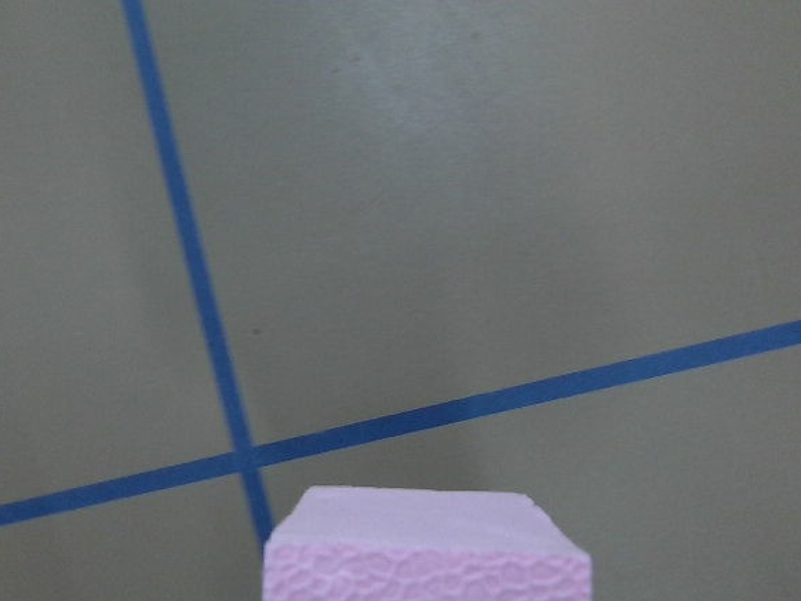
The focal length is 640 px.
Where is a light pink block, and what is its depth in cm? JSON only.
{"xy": [382, 575], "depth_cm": 11.6}
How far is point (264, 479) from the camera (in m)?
0.30
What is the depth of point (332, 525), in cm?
12.9
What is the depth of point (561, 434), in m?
0.28
